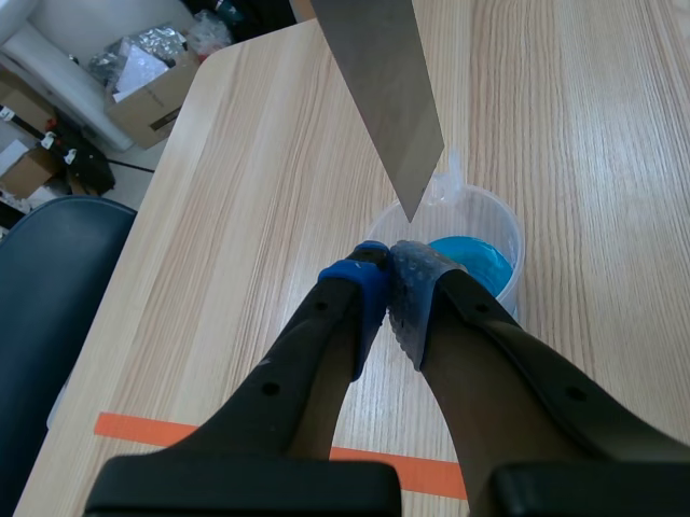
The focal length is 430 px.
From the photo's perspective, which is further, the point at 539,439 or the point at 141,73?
the point at 141,73

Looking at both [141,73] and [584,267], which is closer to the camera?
[584,267]

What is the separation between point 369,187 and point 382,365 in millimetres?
169

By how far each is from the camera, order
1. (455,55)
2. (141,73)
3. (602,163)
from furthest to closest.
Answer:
(141,73) > (455,55) > (602,163)

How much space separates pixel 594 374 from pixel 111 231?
518mm

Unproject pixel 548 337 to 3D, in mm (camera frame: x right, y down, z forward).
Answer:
(131, 47, 277)

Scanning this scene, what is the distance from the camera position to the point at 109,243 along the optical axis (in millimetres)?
509

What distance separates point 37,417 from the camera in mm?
481

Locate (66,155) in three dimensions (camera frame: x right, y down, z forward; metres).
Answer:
(-1.117, -0.439, 1.661)

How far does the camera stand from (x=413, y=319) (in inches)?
4.53

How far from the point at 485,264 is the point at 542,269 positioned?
5.4 centimetres

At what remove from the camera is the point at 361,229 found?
0.377 metres

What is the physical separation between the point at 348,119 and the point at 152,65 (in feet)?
6.050

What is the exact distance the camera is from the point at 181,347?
1.303 ft

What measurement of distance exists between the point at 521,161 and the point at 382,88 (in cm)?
24.6

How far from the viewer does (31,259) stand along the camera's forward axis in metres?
0.481

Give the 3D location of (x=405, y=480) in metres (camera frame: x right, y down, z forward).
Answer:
(0.037, 0.138, 0.270)

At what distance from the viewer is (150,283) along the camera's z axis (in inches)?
17.87

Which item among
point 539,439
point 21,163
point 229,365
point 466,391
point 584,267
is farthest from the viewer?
point 21,163

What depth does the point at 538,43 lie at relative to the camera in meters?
0.397

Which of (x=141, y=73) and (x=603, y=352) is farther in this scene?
(x=141, y=73)

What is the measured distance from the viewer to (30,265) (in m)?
0.480

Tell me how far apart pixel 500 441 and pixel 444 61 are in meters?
0.437
